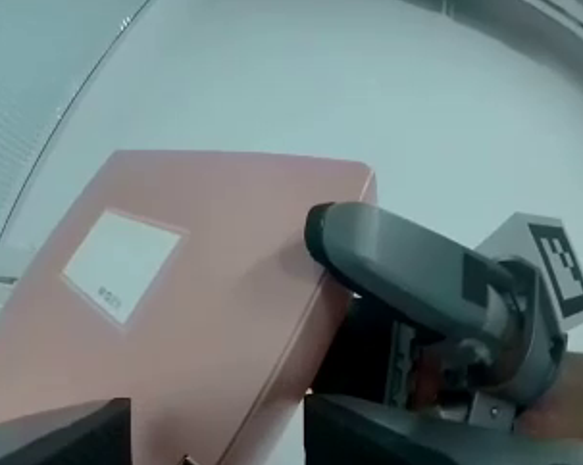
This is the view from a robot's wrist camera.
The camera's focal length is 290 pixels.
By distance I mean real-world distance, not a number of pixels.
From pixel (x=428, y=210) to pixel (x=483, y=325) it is 36.3 inches.
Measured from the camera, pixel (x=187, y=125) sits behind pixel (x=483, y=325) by 36.5 inches.
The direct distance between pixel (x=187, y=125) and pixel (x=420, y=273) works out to 43.7 inches.
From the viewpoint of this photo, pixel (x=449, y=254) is 4.3 inches away.
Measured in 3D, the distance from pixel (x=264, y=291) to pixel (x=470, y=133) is 47.7 inches.
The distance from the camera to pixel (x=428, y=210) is 37.1 inches.
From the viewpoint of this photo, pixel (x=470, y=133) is 40.4 inches away.
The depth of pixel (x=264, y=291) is 4.2 inches.
